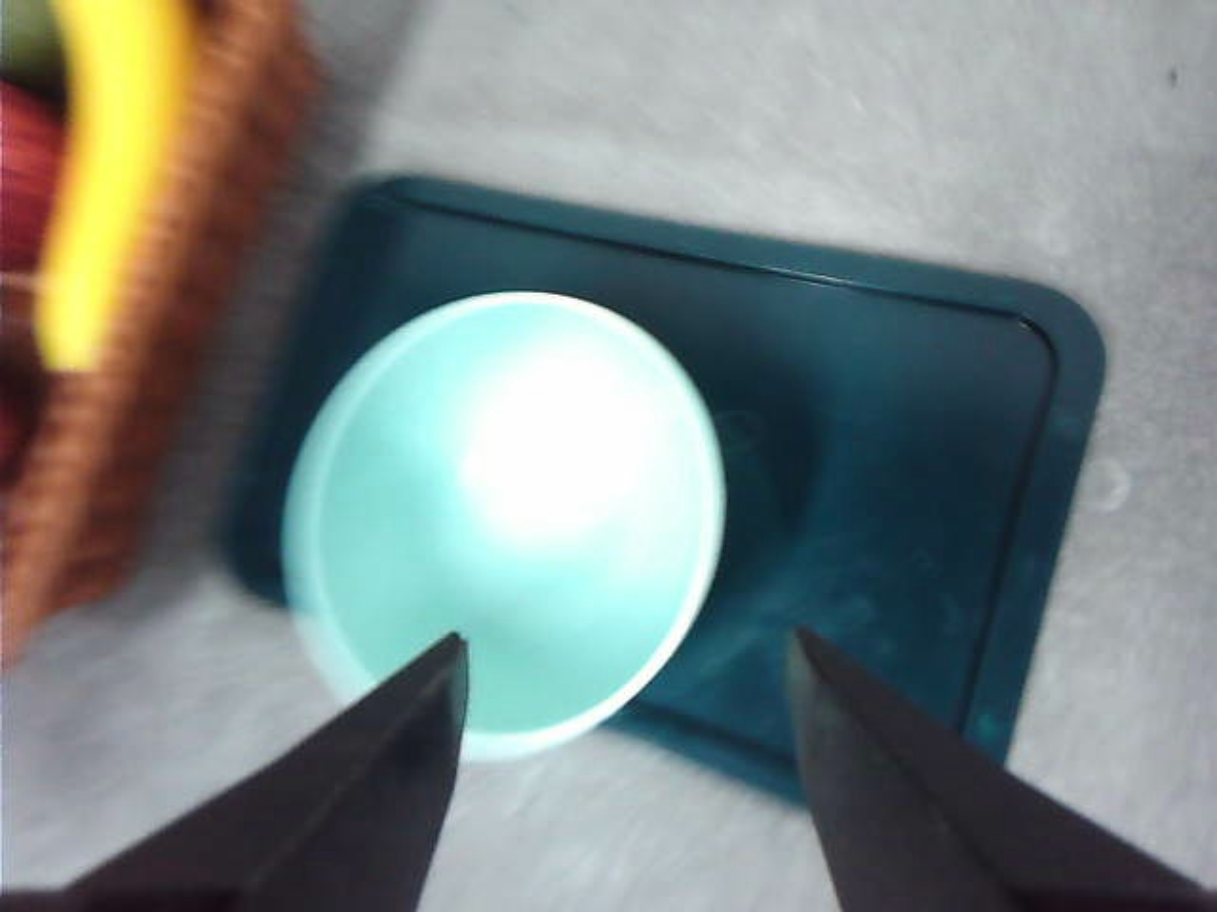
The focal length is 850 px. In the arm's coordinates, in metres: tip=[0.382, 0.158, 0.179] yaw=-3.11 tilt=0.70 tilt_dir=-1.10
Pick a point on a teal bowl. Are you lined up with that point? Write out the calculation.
Teal bowl: at (508, 474)
Spot straight below the gripper: (785, 669)
Offset right in the picture ≈ -0.086 m
Offset up in the picture ≈ 0.063 m
Picture right, in the arm's axes = (cos(yaw), sin(yaw)) = (cos(-3.11), sin(-3.11)) = (-1.000, -0.032)
Picture up, in the arm's axes = (-sin(yaw), cos(yaw)) = (0.032, -1.000)
Move = offset right × picture right + offset up × picture up = -0.086 × (-1.000, -0.032) + 0.063 × (0.032, -1.000) = (0.088, -0.060) m
New position = tip + move = (0.382, 0.158) + (0.088, -0.060) = (0.470, 0.098) m
Length of the move = √(0.088² + (-0.060)²) = 0.107 m
Lined up (within 0.02 m)? 0.107 ≥ 0.02, so no
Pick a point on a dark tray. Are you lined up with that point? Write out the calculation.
Dark tray: at (902, 407)
Spot straight below the gripper: (785, 669)
Offset right in the picture ≈ 0.038 m
Offset up in the picture ≈ 0.077 m
Picture right, in the arm's axes = (cos(yaw), sin(yaw)) = (cos(-3.11), sin(-3.11)) = (-1.000, -0.032)
Picture up, in the arm's axes = (-sin(yaw), cos(yaw)) = (0.032, -1.000)
Move = offset right × picture right + offset up × picture up = 0.038 × (-1.000, -0.032) + 0.077 × (0.032, -1.000) = (-0.036, -0.078) m
New position = tip + move = (0.382, 0.158) + (-0.036, -0.078) = (0.346, 0.080) m
Length of the move = √((-0.036)² + (-0.078)²) = 0.086 m
Lined up (within 0.02 m)? 0.086 ≥ 0.02, so no
